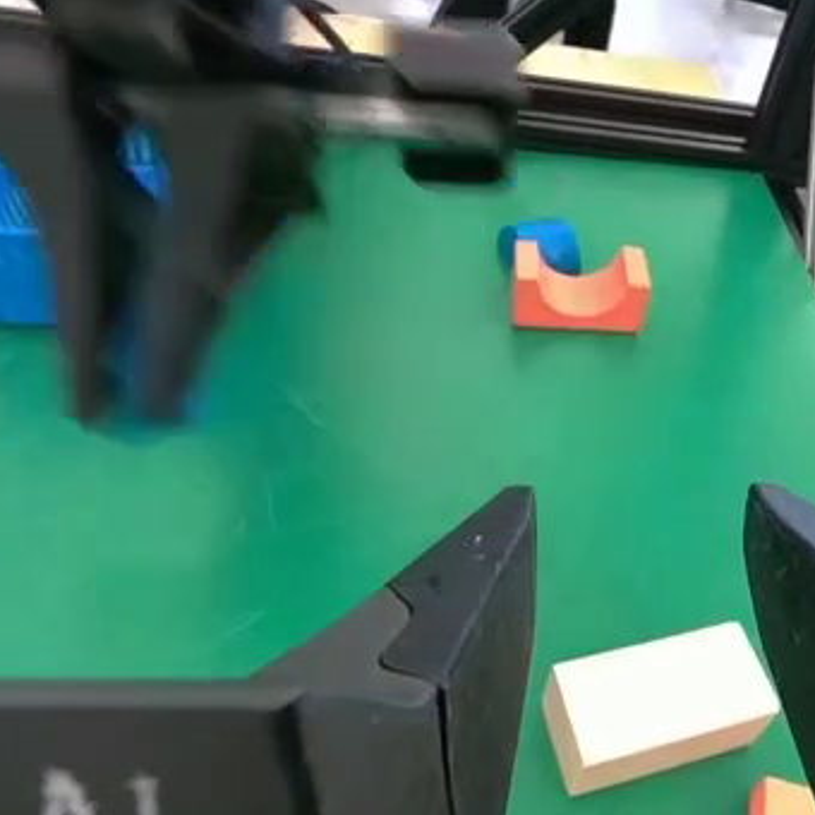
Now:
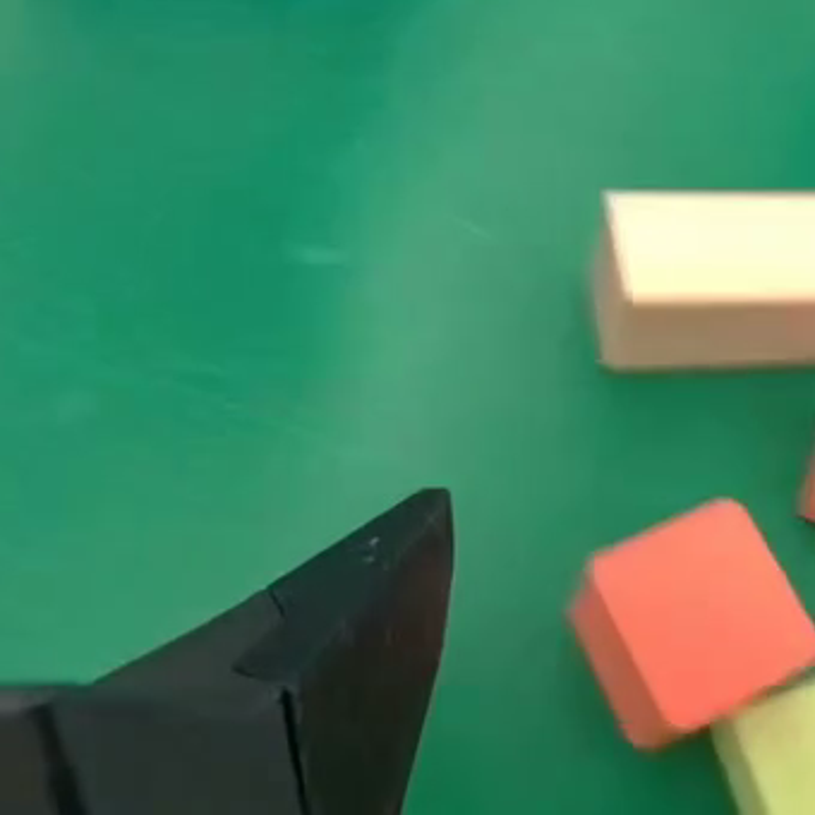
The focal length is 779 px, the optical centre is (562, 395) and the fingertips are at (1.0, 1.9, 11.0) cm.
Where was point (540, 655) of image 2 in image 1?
out of view
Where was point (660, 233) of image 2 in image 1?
[597, 690]
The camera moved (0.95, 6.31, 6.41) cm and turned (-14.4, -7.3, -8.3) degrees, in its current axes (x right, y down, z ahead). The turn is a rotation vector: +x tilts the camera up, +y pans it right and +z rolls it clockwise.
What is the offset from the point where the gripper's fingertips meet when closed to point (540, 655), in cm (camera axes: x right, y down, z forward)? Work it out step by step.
Match in image 1: out of view, so can't triangulate
Depth ≈ 14.7 cm
Right of the camera = (x - centre x) * depth / focal length = (540 - 562) * 14.7 / 779 = -0.4 cm
Down from the camera = (y - centre y) * depth / focal length = (655 - 395) * 14.7 / 779 = 4.9 cm
Offset = (right, down, depth) - fingertips = (-0.4, 4.9, 14.7) - (1.0, 1.9, 11.0) = (-1.4, 3.0, 3.7) cm
Would the fingertips close on that exact spot? no
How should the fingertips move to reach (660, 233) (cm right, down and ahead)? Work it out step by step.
Match in image 1: (597, 690)
Lens distortion: small
With the camera's turn undone = (597, 690) rotated by (14.4, 7.3, 8.3) degrees = (665, 493)
Parallax in y = 493 - 233 = 260 px
Pixels from centre = 493 - 395 = 98 px
Depth = (focal length * move down - pixels from centre * move ahead) / parallax = (779 * 6.31 - 98 * 6.41) / 260 = (4915.49 - 628.18) / 260 = 4287.31 / 260 = 16.5 cm
Right of the camera = (x - centre x) * depth / focal length = (660 - 562) * 16.5 / 779 = 2.1 cm
Down from the camera = (y - centre y) * depth / focal length = (233 - 395) * 16.5 / 779 = -3.4 cm
Offset = (right, down, depth) - fingertips = (2.1, -3.4, 16.5) - (1.0, 1.9, 11.0) = (1.1, -5.3, 5.5) cm
Would the fingertips close on that exact spot? no
